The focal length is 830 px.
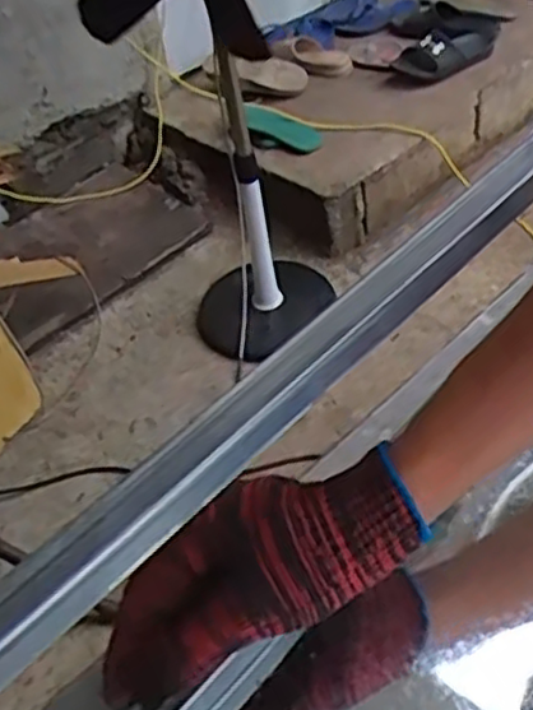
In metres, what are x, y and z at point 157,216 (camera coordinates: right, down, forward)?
(-0.248, -0.317, 1.887)

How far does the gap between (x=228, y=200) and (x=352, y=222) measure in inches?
12.92

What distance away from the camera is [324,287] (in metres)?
1.693

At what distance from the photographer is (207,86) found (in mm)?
2049

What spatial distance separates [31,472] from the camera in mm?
1425

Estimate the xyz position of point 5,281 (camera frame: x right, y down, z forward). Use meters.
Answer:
(-0.471, -0.135, 1.521)

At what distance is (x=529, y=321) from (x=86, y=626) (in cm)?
102.1

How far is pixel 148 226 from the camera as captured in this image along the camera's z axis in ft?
6.130

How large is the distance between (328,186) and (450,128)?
1.166ft

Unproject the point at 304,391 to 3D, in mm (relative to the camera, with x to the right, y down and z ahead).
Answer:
(15, 14, 325)

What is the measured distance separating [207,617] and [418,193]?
5.186 ft

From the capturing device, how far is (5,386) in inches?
38.68

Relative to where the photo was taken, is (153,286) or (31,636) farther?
(153,286)

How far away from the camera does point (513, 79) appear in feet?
6.164

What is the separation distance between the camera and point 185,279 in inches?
69.50

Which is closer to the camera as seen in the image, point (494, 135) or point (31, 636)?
point (31, 636)

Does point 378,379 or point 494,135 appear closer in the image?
point 378,379

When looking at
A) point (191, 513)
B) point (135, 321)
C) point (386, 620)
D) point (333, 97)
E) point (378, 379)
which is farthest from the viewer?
point (333, 97)

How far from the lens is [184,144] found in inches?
76.78

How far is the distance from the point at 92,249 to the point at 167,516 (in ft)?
5.280

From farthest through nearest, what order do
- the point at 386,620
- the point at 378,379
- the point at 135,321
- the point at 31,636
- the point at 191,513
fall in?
1. the point at 135,321
2. the point at 378,379
3. the point at 386,620
4. the point at 191,513
5. the point at 31,636

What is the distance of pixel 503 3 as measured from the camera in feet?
6.770

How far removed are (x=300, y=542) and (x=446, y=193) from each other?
166.2 centimetres
